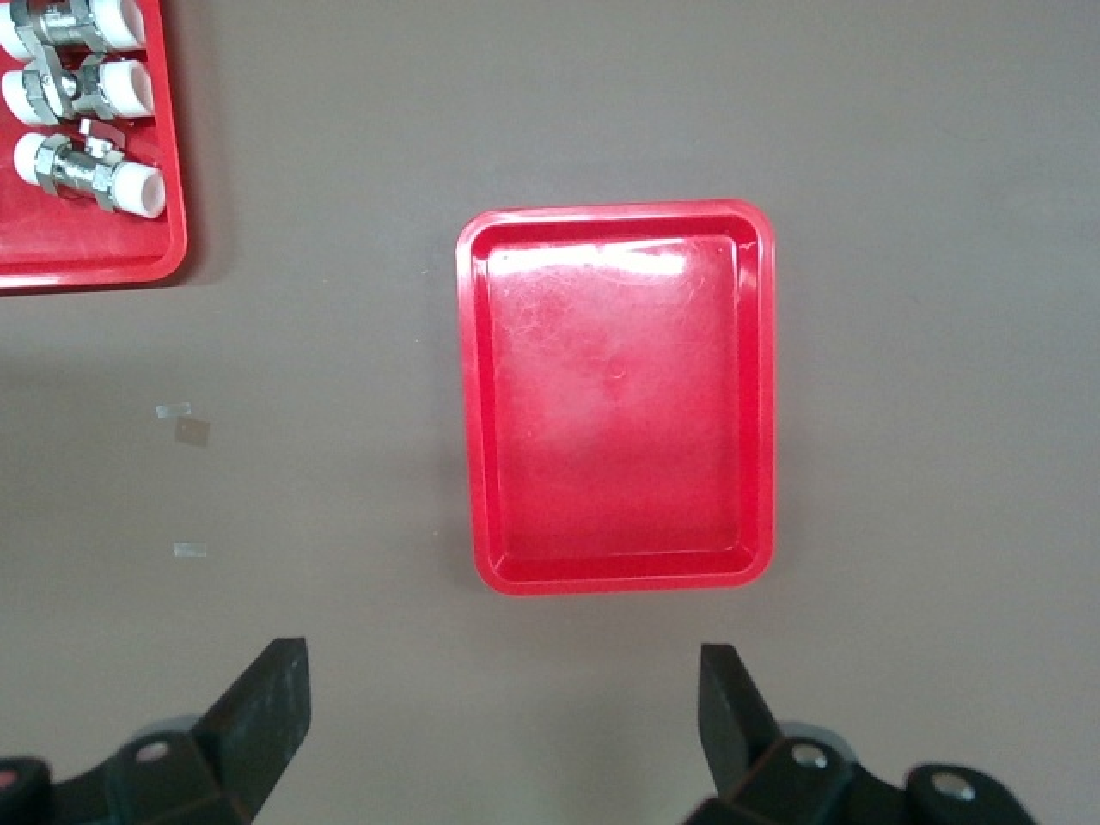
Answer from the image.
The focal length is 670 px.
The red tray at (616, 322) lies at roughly 0.59 metres from the camera.
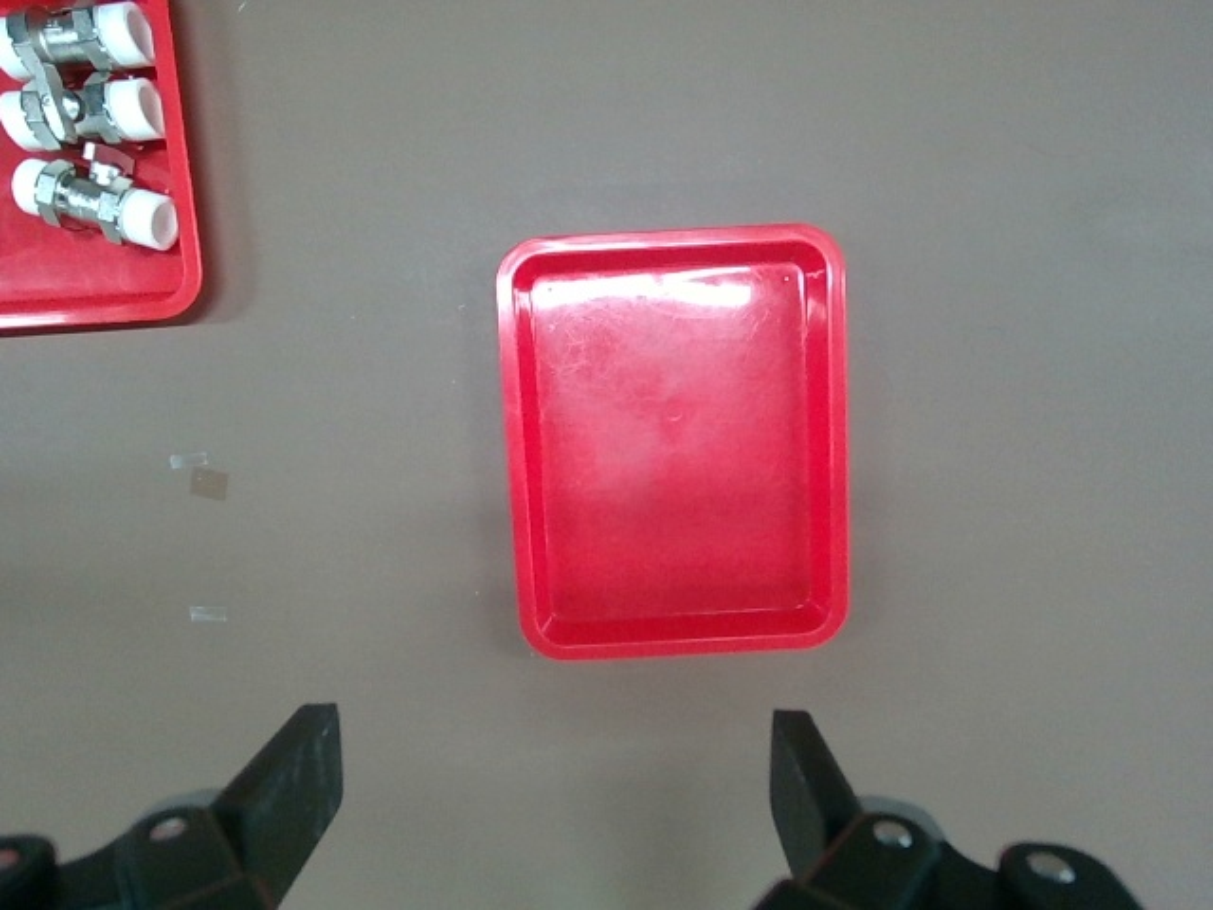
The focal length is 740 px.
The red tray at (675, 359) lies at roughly 0.59 metres from the camera.
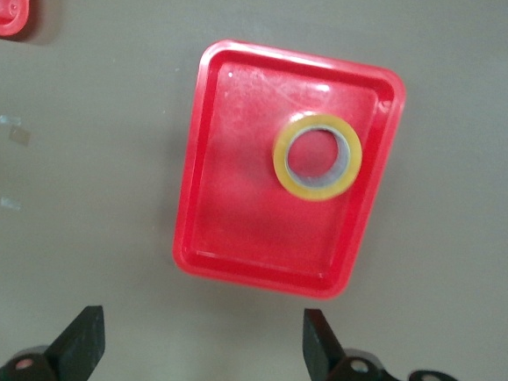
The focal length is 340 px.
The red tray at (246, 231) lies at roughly 0.52 metres from the camera.
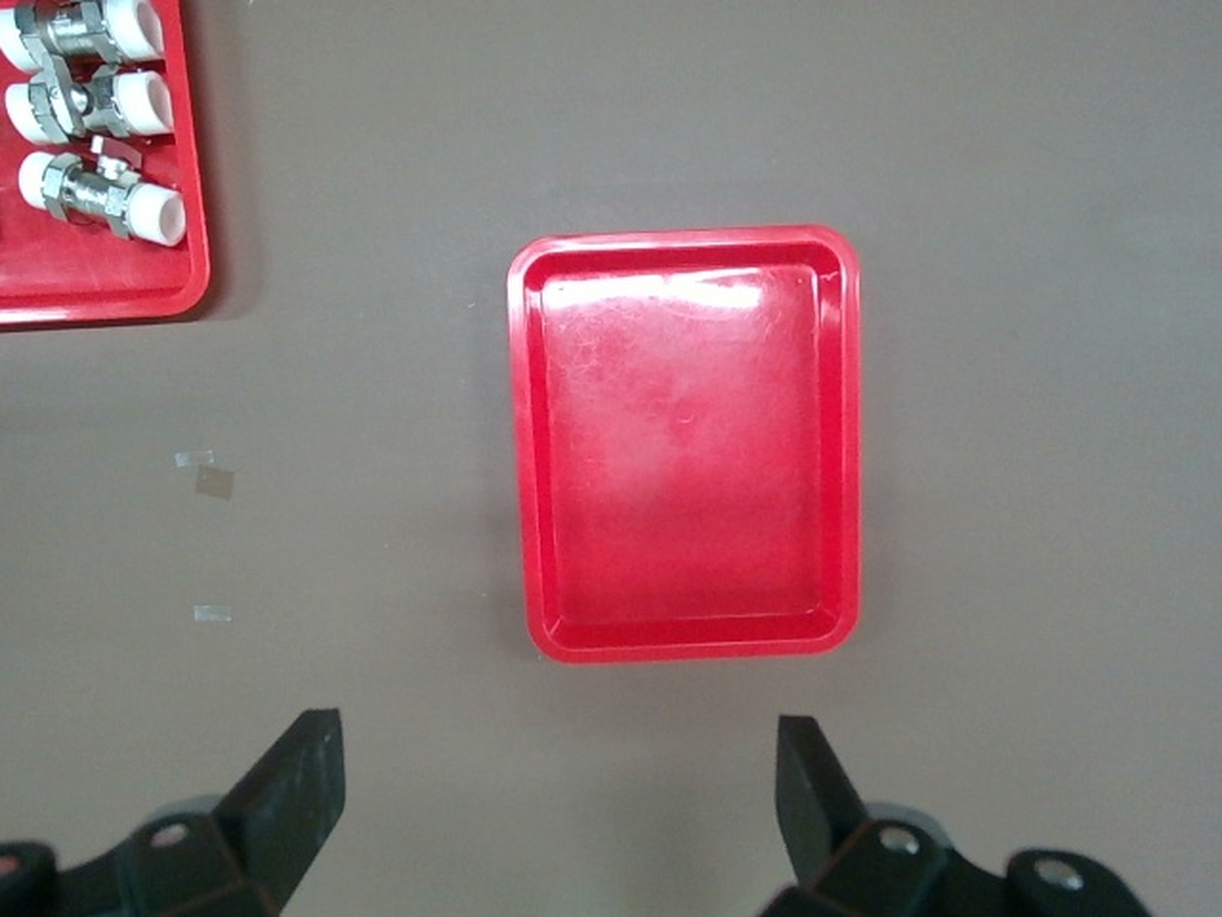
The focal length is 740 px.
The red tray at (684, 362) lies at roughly 0.59 metres from the camera.
